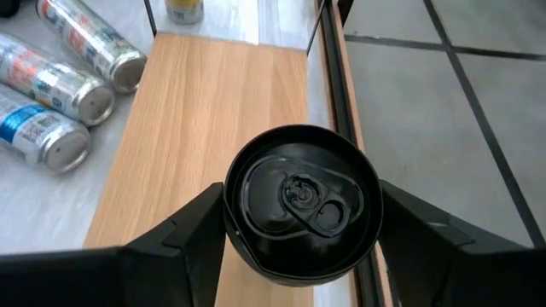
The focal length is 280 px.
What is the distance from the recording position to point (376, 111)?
153.6 cm

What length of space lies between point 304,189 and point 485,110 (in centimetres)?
203.5

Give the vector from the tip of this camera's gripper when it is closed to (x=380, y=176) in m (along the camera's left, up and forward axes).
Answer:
(-0.512, -0.098, 1.223)

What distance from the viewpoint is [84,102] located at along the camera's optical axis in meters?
0.291

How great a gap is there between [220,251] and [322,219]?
0.035 meters

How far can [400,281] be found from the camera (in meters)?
0.084

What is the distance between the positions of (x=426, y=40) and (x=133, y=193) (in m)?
2.226

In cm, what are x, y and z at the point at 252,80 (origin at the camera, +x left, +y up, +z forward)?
(2.3, 8.7, 33.7)

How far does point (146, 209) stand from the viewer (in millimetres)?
248

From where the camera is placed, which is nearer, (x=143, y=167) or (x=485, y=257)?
(x=485, y=257)

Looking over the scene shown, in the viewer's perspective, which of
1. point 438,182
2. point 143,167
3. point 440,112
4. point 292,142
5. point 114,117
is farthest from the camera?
point 440,112

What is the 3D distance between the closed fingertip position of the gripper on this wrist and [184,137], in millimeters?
208

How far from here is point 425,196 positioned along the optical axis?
4.306 feet

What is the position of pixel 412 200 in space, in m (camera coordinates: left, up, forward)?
(-0.044, -0.015, 0.087)

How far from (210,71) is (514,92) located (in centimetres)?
220.2

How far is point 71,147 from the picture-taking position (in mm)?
280

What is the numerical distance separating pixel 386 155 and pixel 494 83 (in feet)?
3.481

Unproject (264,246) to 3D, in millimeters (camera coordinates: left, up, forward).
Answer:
(2, -30, 90)

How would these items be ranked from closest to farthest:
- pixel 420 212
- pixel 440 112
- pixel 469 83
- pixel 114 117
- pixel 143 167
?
1. pixel 420 212
2. pixel 143 167
3. pixel 114 117
4. pixel 440 112
5. pixel 469 83

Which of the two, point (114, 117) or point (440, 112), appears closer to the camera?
point (114, 117)

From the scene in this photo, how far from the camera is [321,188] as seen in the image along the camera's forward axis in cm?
9.2

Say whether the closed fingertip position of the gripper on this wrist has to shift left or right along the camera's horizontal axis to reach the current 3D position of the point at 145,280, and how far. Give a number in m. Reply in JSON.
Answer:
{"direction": "left", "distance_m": 0.033}

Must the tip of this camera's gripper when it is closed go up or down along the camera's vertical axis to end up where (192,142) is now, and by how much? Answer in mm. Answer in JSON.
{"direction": "up", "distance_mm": 29}

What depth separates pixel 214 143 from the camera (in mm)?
289

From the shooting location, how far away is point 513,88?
1.791 metres

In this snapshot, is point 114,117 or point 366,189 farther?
point 114,117

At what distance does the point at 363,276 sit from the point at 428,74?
1836 millimetres
